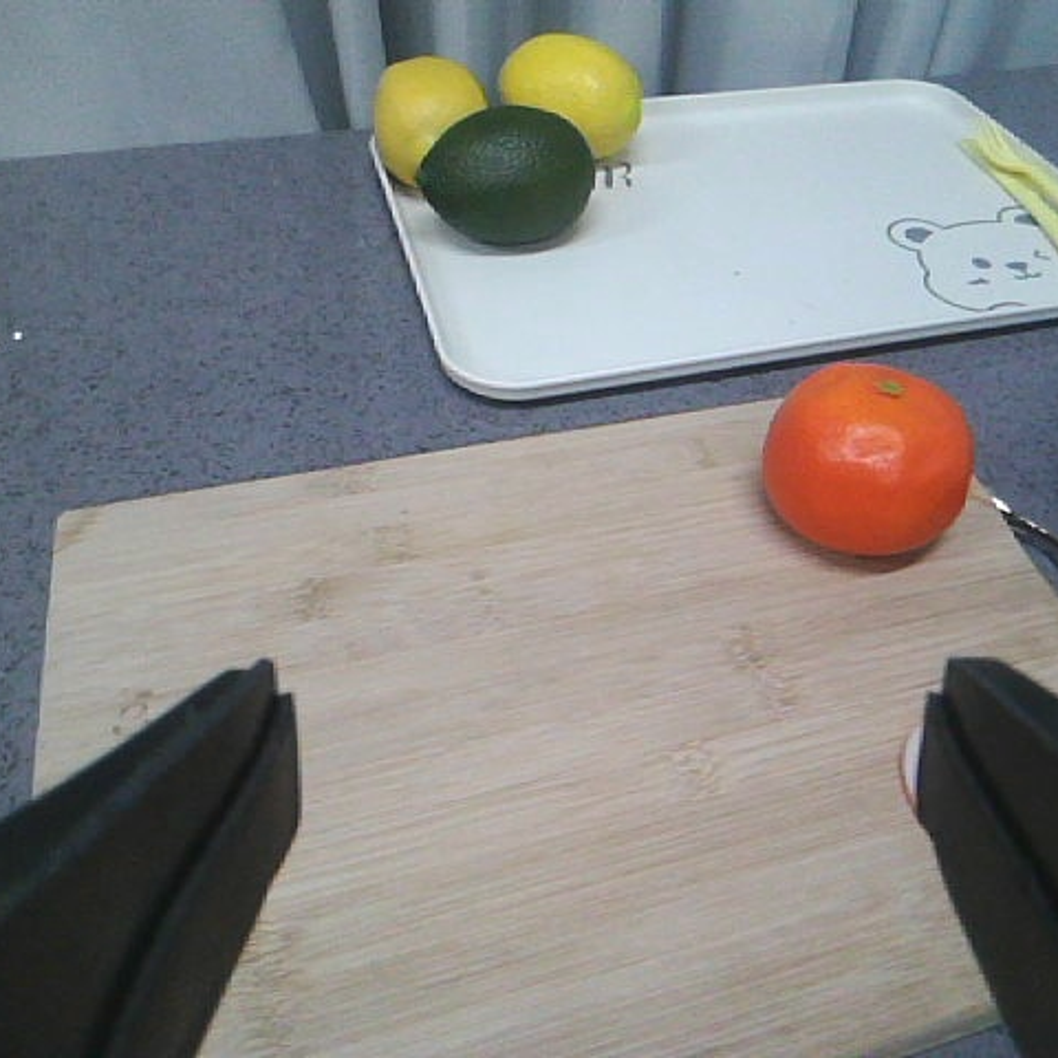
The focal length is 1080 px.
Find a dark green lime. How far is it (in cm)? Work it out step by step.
Location: (508, 175)
Opposite edges: (457, 229), (566, 120)
Span in pixels = √((566 − 457)² + (229 − 120)²) = 154 px
Actual span ≈ 7.4 cm
Depth = focal length × actual span / span in pixels = 1080 × 7.4 / 154 = 51.9 cm
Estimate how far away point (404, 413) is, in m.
0.449
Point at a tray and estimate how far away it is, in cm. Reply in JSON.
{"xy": [768, 225], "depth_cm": 58.0}
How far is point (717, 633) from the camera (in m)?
0.352
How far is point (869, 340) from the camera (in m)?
0.492
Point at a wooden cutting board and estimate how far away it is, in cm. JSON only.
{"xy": [605, 715], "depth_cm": 32.5}
